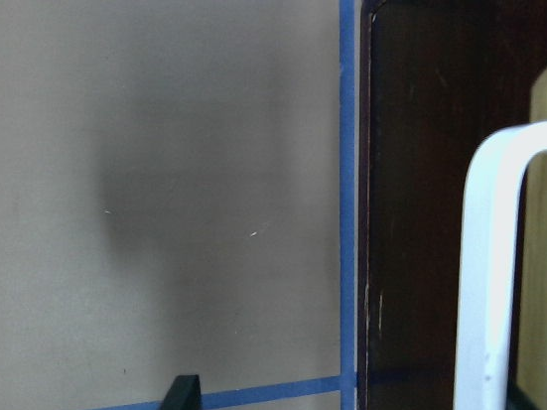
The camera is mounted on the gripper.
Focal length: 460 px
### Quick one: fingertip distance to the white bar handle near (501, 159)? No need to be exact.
It's 8 centimeters.

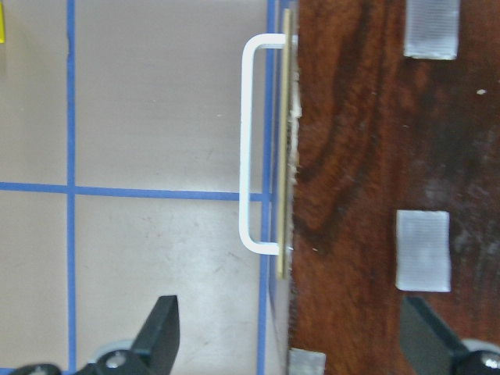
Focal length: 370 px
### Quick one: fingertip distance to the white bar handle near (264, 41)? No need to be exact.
It's 19 centimeters.

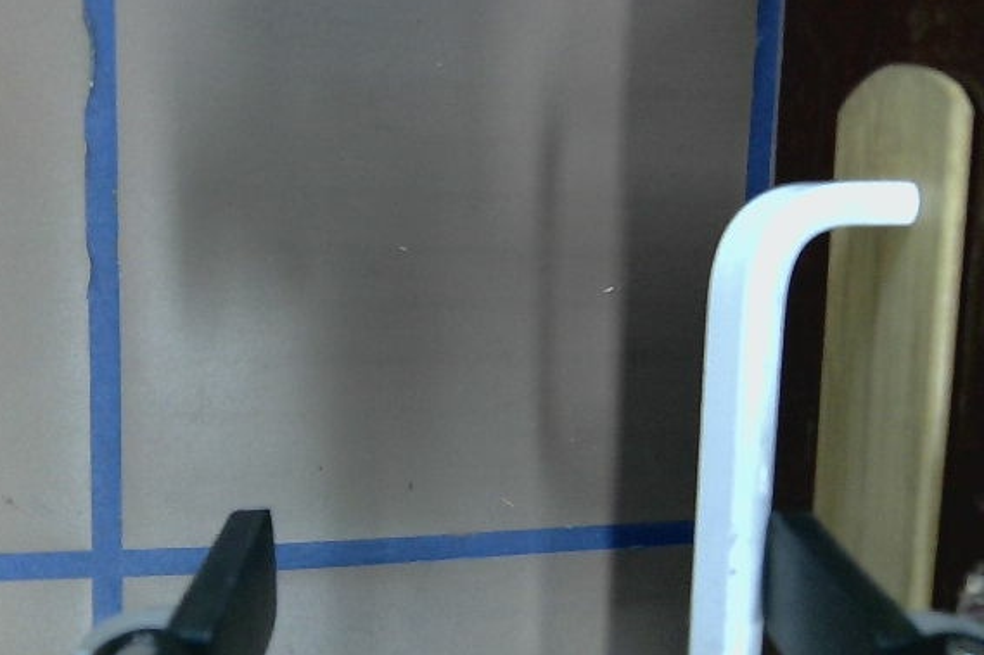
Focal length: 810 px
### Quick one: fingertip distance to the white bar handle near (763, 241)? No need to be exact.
It's 7 centimeters.

